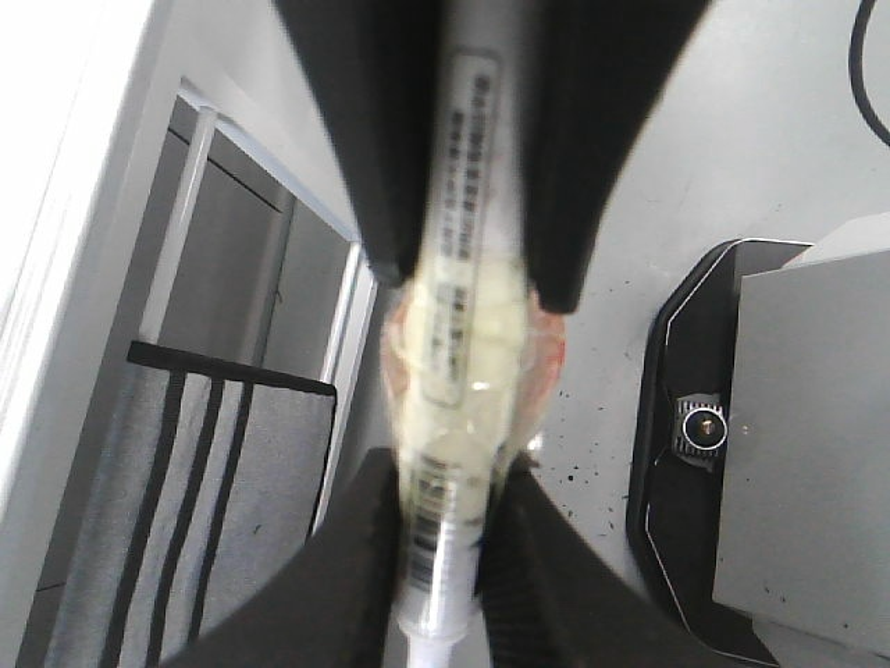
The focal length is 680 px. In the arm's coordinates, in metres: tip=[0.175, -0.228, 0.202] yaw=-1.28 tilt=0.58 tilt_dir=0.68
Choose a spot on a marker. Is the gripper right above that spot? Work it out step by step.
Marker: pixel (465, 263)
Spot straight below the gripper: (443, 501)
Offset right in the picture ≈ 0.011 m
Offset up in the picture ≈ 0.030 m
Picture right, in the arm's axes = (cos(yaw), sin(yaw)) = (cos(-1.28), sin(-1.28)) = (0.287, -0.958)
Picture up, in the arm's axes = (-sin(yaw), cos(yaw)) = (0.958, 0.287)
Move = offset right * picture right + offset up * picture up = 0.011 * (0.287, -0.958) + 0.030 * (0.958, 0.287) = (0.032, -0.002) m
New position = tip + move = (0.175, -0.228) + (0.032, -0.002) = (0.207, -0.230) m
Length of the move = sqrt(0.032^2 + (-0.002)^2) = 0.032 m
Lined up (within 0.02 m)? 0.032 >= 0.02, so no
